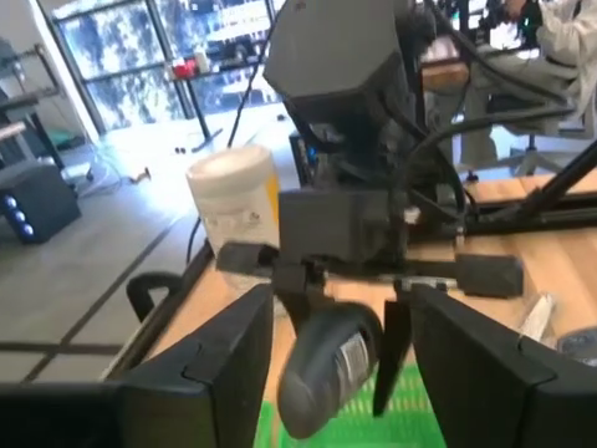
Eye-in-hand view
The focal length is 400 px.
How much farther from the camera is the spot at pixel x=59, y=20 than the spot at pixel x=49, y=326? 2.39 m
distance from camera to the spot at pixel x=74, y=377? 1.82 m
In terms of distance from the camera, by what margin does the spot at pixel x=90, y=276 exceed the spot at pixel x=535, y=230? 2.03 m
